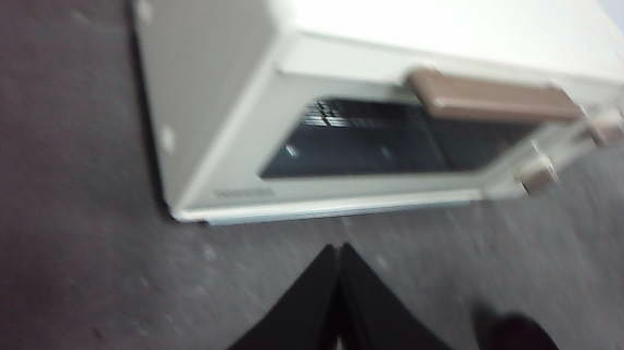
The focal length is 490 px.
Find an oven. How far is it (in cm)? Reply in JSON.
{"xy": [342, 41], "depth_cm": 22.4}
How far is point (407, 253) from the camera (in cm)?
44.2
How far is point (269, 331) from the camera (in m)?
0.082
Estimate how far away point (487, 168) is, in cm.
44.5
